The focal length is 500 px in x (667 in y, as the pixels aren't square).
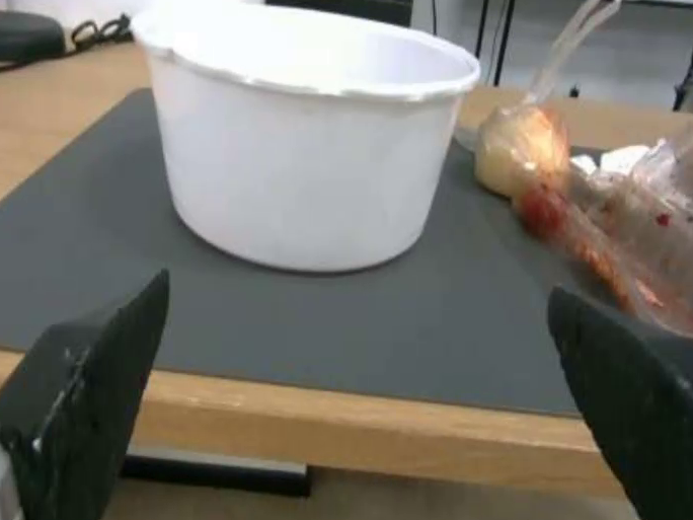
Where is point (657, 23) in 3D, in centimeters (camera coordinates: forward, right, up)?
(296.0, 177.3, 100.9)

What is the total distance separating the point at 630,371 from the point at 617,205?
1.136 ft

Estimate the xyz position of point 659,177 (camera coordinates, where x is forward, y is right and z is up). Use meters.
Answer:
(0.443, 0.271, 0.053)

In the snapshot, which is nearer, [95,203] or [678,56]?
[95,203]

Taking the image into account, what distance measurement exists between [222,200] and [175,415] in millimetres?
101

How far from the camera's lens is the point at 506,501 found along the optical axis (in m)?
1.241

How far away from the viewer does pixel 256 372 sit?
0.243 metres

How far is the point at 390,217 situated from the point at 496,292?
80mm

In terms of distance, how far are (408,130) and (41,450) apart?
0.243 metres

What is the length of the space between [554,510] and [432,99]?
120.2cm

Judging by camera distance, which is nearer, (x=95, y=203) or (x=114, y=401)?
(x=114, y=401)

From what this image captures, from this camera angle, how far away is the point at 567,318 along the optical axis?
120 mm

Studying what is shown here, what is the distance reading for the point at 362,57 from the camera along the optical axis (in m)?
0.438

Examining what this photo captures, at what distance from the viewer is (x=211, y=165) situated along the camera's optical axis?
279mm

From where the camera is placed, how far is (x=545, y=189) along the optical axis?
392mm

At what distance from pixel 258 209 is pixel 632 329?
218mm

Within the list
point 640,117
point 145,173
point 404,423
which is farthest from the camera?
point 640,117

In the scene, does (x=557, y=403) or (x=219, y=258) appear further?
(x=219, y=258)

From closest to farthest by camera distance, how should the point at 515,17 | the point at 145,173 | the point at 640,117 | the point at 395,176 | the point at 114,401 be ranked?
the point at 114,401 → the point at 395,176 → the point at 145,173 → the point at 640,117 → the point at 515,17

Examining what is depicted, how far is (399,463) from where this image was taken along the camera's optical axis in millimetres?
242

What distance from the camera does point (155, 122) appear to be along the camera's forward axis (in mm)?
482

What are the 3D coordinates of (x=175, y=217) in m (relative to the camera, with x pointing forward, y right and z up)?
(0.345, -0.122, 0.023)

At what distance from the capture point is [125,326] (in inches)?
3.93
